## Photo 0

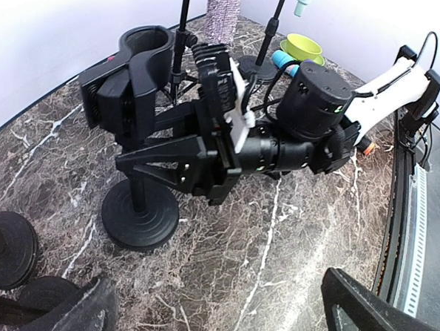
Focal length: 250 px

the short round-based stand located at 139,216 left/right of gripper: left
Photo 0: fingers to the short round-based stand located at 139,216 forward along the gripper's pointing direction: 20 centimeters
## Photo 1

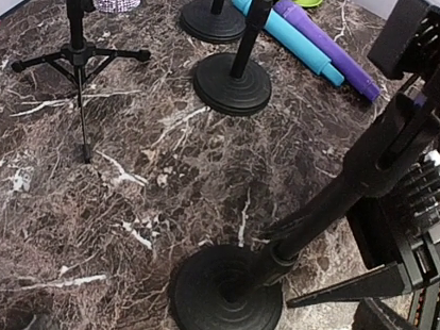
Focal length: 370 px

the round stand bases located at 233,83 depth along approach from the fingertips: 40 centimeters
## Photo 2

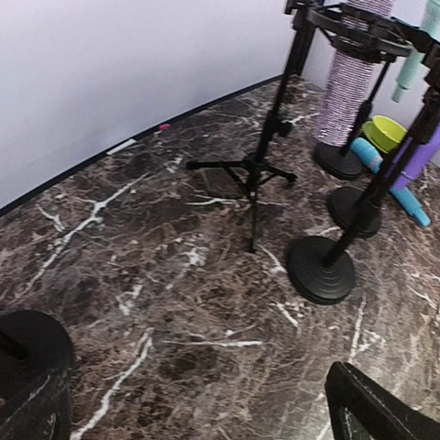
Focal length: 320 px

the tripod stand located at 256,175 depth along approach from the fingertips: 37 centimeters
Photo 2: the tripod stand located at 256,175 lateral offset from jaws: right 9 centimeters
